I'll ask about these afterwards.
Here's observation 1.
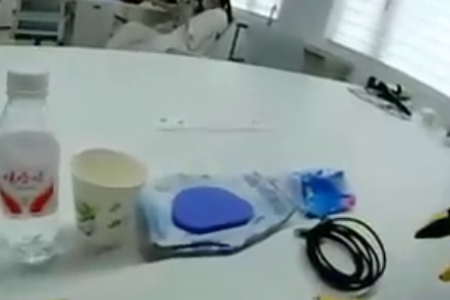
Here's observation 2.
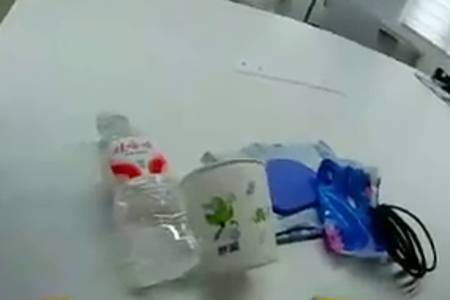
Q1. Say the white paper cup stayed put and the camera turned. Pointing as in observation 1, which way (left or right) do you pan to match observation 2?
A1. left

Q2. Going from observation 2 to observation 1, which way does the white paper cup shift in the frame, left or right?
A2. left

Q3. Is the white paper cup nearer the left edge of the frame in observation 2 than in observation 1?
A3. no

